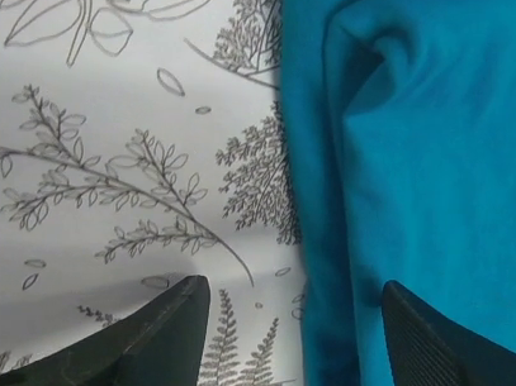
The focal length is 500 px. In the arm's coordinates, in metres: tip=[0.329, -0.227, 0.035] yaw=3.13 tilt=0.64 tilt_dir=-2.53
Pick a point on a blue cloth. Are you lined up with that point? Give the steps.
Blue cloth: at (496, 96)
Going straight down, the gripper lands at: (261, 258)
Error right in the image ≈ 0.065 m
Error up in the image ≈ 0.051 m
Image right, in the arm's axes = (cos(yaw), sin(yaw)) = (cos(3.13), sin(3.13)) = (-1.000, 0.012)
Image up, in the arm's axes = (-sin(yaw), cos(yaw)) = (-0.012, -1.000)
Move = error right * image right + error up * image up = 0.065 * (-1.000, 0.012) + 0.051 * (-0.012, -1.000) = (-0.066, -0.050) m
Target = tip + move = (0.329, -0.227) + (-0.066, -0.050) = (0.263, -0.277) m
Length of the move = sqrt((-0.066)^2 + (-0.050)^2) = 0.083 m
Lined up (within 0.02 m)? 0.083 >= 0.02, so no
